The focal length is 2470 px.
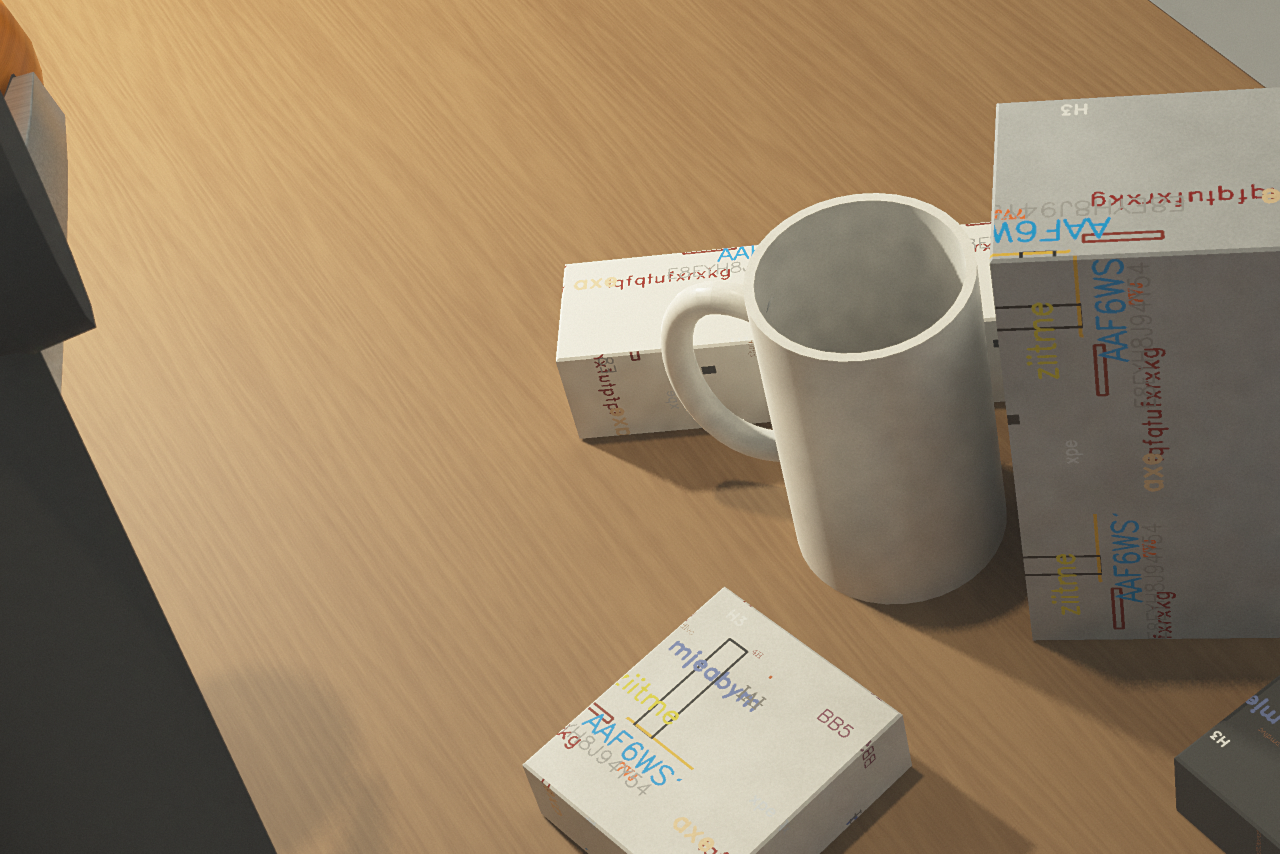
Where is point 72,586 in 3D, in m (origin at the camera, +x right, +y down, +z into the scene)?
(-0.090, 0.025, 0.392)

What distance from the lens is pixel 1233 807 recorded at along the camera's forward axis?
0.656 meters

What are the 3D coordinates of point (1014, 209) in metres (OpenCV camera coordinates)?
(0.095, -0.055, 0.628)

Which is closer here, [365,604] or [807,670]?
[807,670]

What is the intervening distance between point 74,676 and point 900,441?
349 millimetres

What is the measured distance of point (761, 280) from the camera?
710 millimetres

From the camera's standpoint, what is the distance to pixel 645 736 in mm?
706

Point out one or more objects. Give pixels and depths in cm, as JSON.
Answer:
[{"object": "mug", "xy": [866, 418], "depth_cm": 69.1}]

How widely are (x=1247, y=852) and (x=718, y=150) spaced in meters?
0.351

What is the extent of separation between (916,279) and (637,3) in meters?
0.281

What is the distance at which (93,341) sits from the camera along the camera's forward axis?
0.900 meters

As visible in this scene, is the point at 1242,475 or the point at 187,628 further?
the point at 187,628

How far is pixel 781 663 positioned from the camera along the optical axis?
28.11 inches

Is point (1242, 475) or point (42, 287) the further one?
point (1242, 475)

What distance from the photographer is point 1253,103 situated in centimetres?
63.7

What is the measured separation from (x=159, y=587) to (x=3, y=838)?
1.383 ft

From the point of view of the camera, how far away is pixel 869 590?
75.2 centimetres

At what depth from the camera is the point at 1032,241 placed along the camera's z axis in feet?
2.032
